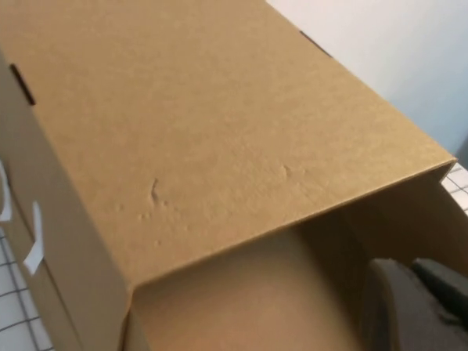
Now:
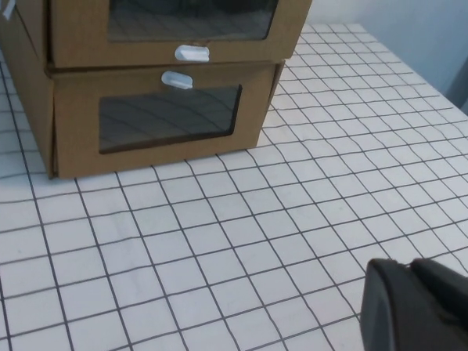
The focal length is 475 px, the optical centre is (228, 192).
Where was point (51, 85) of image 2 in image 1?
out of view
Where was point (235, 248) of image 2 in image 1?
out of view
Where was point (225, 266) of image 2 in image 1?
out of view
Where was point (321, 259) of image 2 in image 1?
out of view
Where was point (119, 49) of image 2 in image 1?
out of view
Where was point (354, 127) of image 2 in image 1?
hidden
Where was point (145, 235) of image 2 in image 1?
out of view
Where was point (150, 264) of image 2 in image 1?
out of view
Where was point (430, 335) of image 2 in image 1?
on the gripper
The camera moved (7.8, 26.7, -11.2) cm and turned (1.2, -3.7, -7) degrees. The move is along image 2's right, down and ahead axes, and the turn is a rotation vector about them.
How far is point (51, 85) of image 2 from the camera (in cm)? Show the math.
Same point in image 1: out of view, so can't triangulate
Depth ~ 43.0 cm
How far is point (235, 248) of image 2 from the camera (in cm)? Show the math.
Same point in image 1: out of view, so can't triangulate
Depth ~ 51.2 cm
